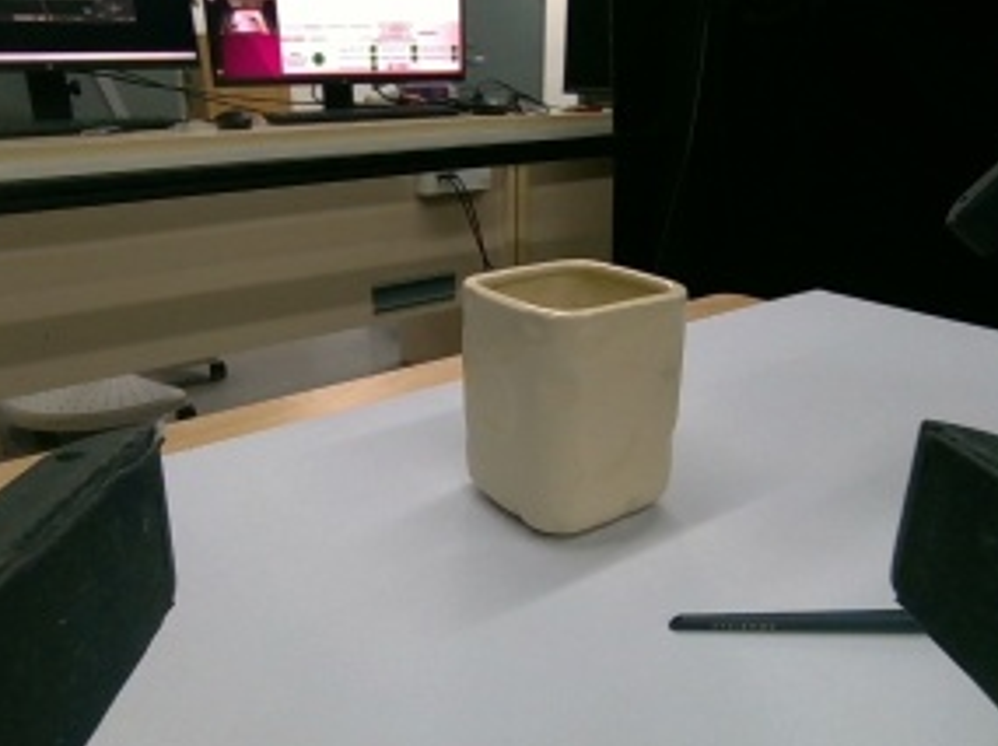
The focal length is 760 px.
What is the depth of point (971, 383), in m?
0.502
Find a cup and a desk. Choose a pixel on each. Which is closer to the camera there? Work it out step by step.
Cup: at (572, 397), depth: about 31.2 cm
Desk: at (236, 257), depth: about 145.9 cm
Compare the depths: 31.2 < 145.9
Answer: cup
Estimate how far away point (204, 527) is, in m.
0.365
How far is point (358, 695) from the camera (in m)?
0.261
